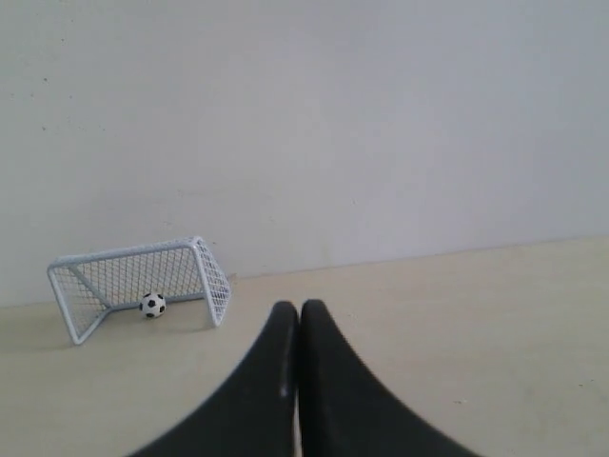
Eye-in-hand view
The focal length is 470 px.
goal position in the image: (134, 253)
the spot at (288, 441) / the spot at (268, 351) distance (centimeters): 2.8
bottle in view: no
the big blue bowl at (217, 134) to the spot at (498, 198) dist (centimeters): not in view
